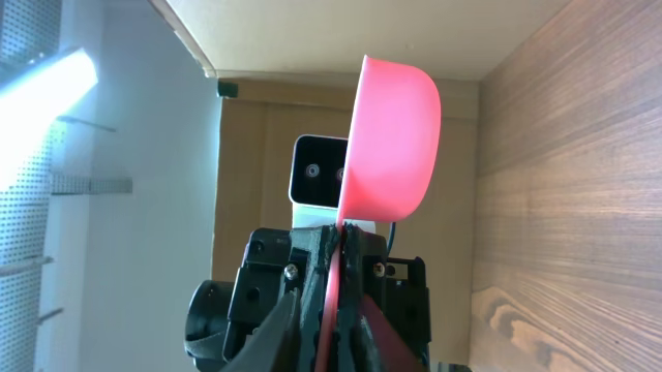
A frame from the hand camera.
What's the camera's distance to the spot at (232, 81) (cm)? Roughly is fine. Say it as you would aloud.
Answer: One hundred centimetres
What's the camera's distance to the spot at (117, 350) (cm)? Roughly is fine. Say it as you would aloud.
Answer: Two hundred thirty-two centimetres
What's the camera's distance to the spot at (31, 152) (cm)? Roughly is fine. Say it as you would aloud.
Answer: One hundred ninety-two centimetres
